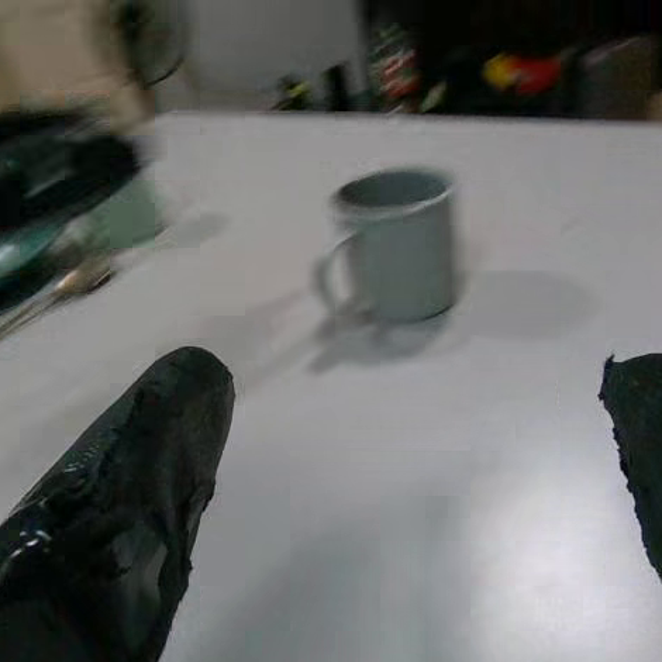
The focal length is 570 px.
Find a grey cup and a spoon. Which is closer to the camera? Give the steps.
Grey cup: at (395, 214), depth ≈ 32.1 cm
Spoon: at (93, 271), depth ≈ 49.5 cm
Compare the depths: 32.1 < 49.5
Answer: grey cup
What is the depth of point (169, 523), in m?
0.075
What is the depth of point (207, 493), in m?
0.093
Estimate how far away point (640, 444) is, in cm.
9.0
